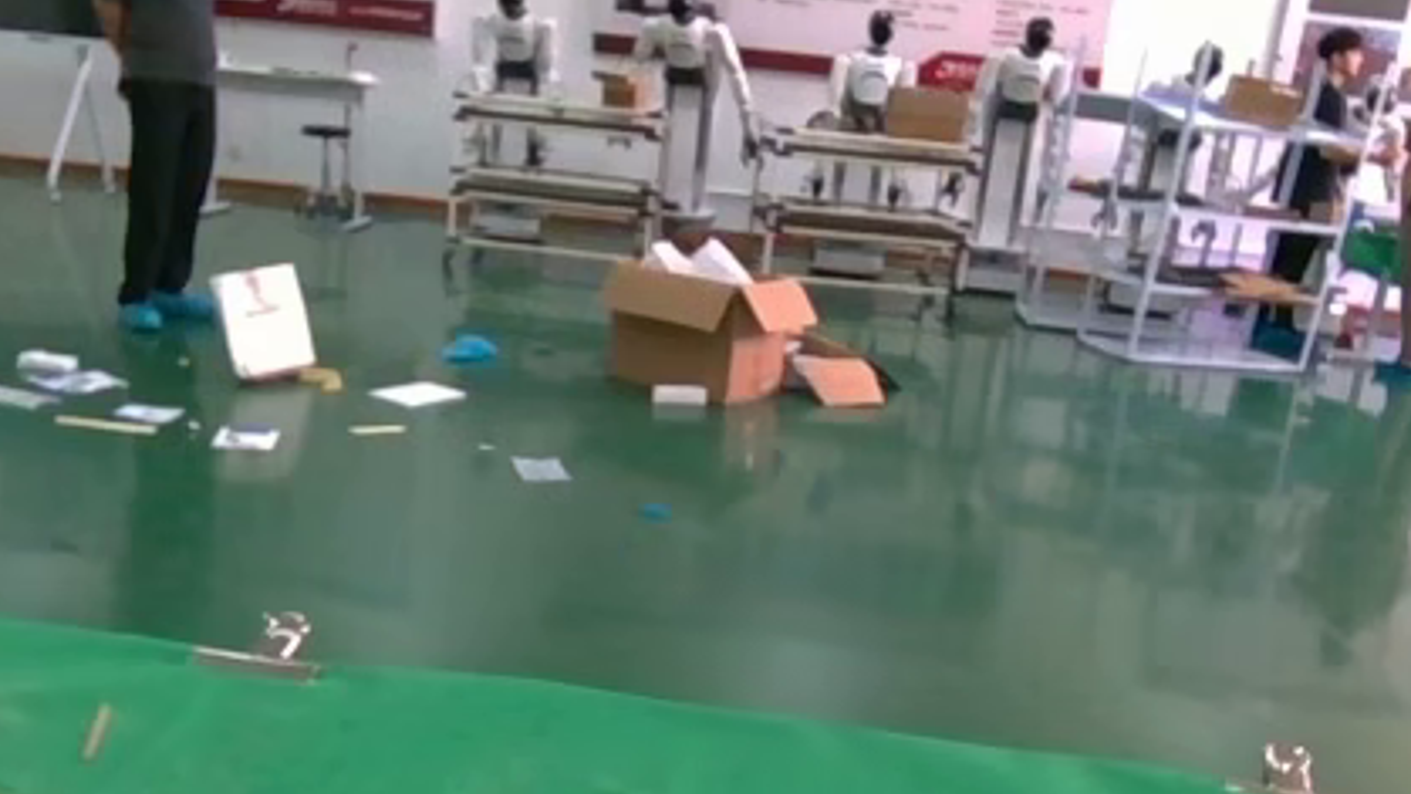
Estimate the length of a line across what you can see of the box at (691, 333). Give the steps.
Real span ≈ 55.2 cm
Edges: (611, 324), (785, 345)
Span in the image = √((785 - 611)² + (345 - 324)²) = 175 px
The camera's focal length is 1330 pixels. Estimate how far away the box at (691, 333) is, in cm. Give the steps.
Distance from the camera = focal length · real span / span in the image = 1330 · 55.2 / 175 = 419.5 cm
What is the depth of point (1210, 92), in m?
5.167
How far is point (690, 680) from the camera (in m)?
2.520
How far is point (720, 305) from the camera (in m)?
3.960
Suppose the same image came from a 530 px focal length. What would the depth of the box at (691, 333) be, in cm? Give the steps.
Distance from the camera = focal length · real span / span in the image = 530 · 55.2 / 175 = 167.2 cm
